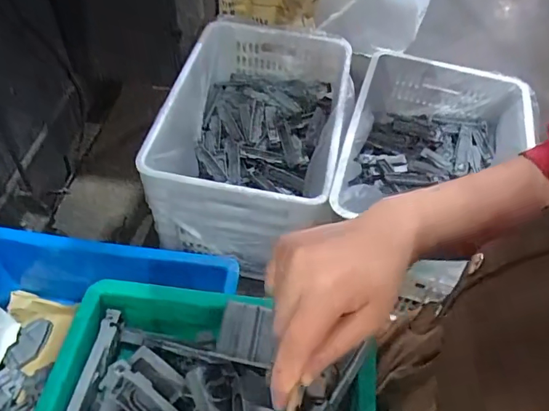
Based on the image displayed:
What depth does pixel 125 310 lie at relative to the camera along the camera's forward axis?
432 mm

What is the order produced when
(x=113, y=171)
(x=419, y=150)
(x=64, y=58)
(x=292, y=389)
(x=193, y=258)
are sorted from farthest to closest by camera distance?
(x=113, y=171) > (x=419, y=150) > (x=64, y=58) > (x=193, y=258) > (x=292, y=389)

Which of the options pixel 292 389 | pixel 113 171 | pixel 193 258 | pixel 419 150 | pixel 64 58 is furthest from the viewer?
pixel 113 171

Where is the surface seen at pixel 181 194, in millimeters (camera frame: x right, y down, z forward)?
(-168, -19, 820)

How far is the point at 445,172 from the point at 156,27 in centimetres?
73.8

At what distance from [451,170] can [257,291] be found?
0.53 metres

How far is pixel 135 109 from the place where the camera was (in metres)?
1.21

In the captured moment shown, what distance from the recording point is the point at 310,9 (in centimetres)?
130.6

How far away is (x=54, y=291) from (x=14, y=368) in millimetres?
160

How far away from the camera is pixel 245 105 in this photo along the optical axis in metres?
1.14

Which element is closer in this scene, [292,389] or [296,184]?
[292,389]

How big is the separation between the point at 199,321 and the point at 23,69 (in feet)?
2.54

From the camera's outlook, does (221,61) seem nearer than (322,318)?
No

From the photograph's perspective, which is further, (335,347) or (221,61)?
(221,61)

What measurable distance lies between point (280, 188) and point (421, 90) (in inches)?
16.42

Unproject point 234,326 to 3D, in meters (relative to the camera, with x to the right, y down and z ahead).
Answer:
(-0.034, 0.101, 0.381)

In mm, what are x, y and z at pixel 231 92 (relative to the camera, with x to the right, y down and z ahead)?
(-109, -288, 1160)

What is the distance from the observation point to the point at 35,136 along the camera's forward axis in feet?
3.48

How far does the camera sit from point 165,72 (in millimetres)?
1133

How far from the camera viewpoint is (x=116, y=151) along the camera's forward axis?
124.4 centimetres

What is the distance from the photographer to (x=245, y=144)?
42.65 inches

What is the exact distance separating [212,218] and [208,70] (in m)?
0.45

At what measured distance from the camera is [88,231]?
1.13m
